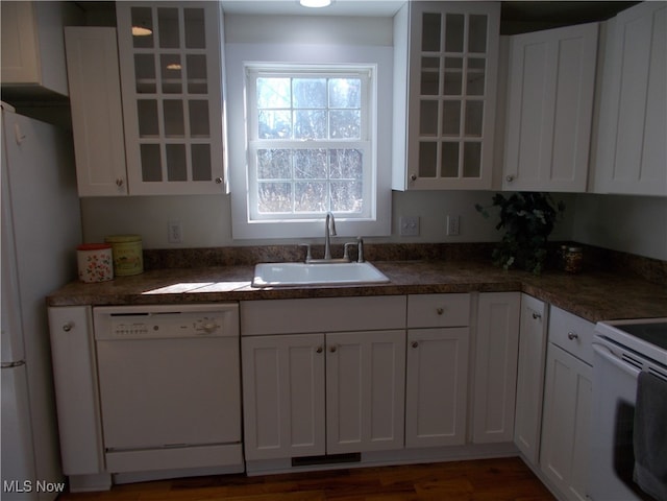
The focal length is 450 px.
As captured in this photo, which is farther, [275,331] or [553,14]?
[553,14]

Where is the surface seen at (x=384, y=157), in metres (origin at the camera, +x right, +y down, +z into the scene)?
(0.28, -0.51, 2.50)

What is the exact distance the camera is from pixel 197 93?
6.95 feet

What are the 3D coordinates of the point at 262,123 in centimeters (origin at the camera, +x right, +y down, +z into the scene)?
(-39, -69, 249)

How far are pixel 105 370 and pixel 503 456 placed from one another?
1920 mm

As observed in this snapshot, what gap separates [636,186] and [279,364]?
168 centimetres

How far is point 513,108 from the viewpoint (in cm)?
223

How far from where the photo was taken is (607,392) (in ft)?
4.96

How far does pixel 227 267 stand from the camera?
2412 millimetres

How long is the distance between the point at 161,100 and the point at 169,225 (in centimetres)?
65

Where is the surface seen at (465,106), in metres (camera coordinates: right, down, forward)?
(0.65, -0.71, 2.25)

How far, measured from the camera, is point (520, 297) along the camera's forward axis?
2.08 metres

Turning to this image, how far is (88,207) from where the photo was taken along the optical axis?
7.72ft

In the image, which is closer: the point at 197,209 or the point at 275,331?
the point at 275,331

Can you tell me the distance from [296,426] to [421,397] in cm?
59

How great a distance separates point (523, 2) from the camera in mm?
2182

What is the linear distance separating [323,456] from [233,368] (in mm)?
642

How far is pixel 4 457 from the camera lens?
177 centimetres

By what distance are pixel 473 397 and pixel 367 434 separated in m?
0.53

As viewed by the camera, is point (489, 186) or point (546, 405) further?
point (489, 186)

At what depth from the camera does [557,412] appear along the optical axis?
1.86 metres
